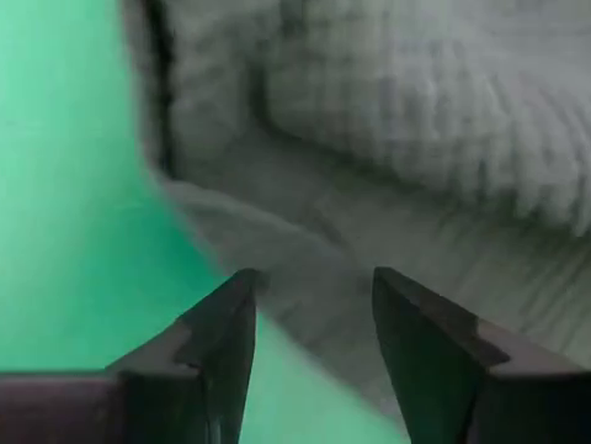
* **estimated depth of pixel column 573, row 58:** 124 mm
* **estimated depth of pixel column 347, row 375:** 125 mm
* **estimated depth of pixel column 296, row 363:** 125 mm
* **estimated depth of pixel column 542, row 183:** 114 mm
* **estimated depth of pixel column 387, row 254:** 122 mm
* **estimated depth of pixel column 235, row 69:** 106 mm
